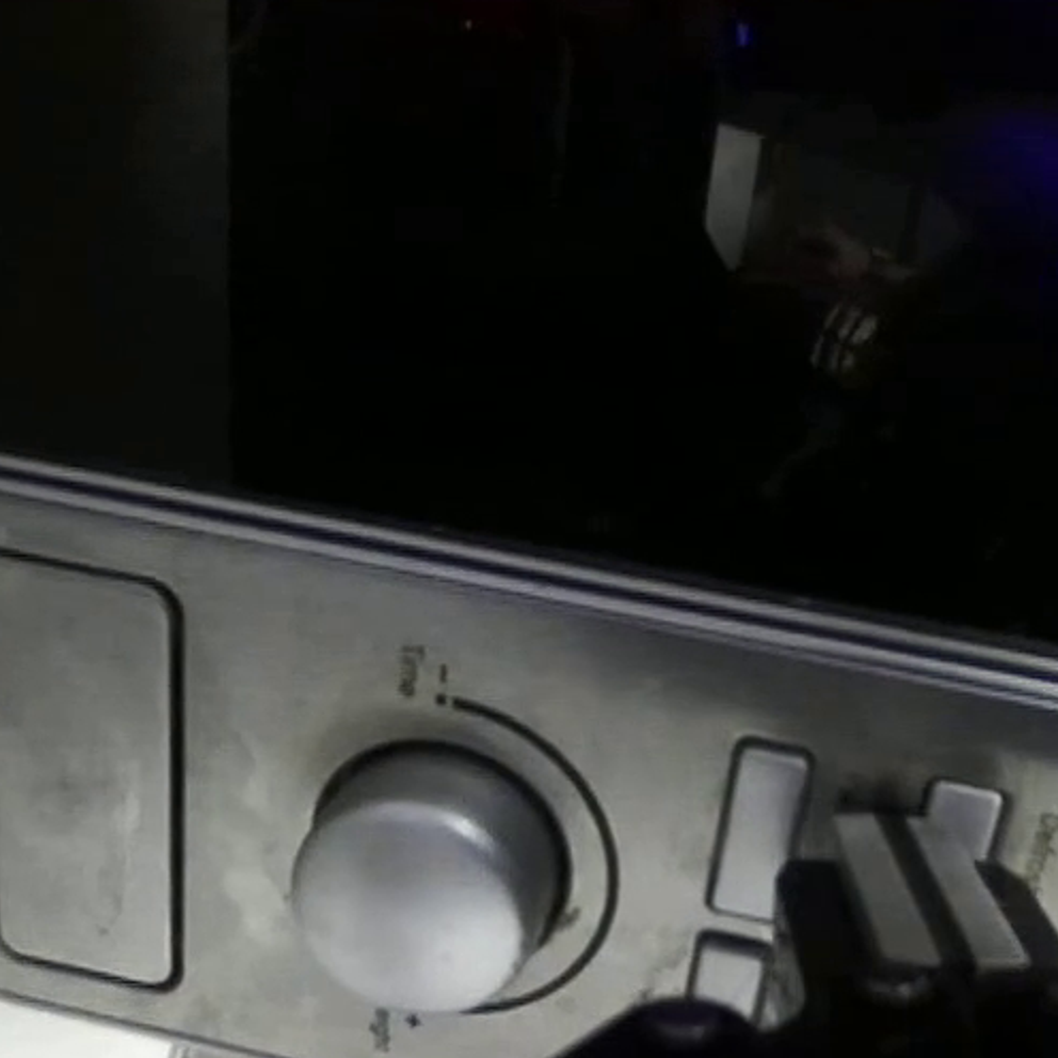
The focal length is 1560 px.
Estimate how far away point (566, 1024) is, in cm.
20.3
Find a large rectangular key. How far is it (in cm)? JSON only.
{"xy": [77, 768], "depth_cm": 20.8}
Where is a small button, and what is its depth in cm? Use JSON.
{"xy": [969, 818], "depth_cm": 17.6}
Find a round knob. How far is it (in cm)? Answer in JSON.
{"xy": [425, 879], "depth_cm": 18.7}
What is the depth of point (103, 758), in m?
0.21
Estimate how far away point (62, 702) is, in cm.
20.4
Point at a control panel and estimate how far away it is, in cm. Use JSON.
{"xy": [658, 702], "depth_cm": 18.2}
